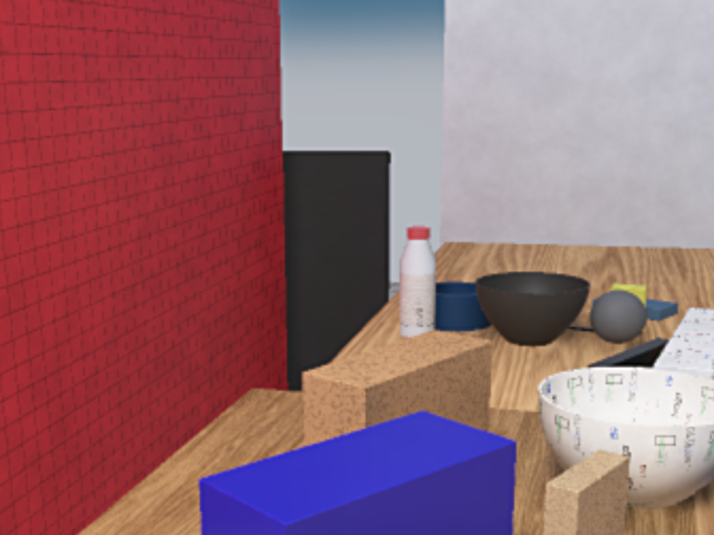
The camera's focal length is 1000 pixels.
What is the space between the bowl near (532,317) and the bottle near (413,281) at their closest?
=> 5.2 cm
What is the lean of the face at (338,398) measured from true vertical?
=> 0 degrees
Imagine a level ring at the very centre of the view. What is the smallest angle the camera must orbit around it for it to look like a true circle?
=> 79 degrees
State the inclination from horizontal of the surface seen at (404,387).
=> 89 degrees
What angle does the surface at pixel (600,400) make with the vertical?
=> 15 degrees
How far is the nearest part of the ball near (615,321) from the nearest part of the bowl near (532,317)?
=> 1.1 cm
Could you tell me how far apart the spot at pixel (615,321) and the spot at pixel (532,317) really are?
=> 10.4 cm
